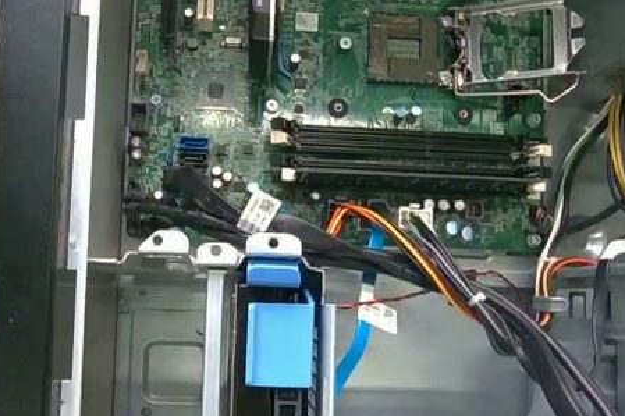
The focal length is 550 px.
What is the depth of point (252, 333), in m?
0.171
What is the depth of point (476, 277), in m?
0.328
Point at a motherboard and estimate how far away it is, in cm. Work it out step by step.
Position in the image: (304, 46)
Edge pixels: (132, 82), (534, 87)
Size in pixels = √((534 - 132)² + (87 - 82)²) = 402 px
Actual size ≈ 23.4 cm
Distance = focal length · actual size / size in pixels = 550 · 23.4 / 402 = 32.0 cm
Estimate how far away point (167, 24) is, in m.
0.312
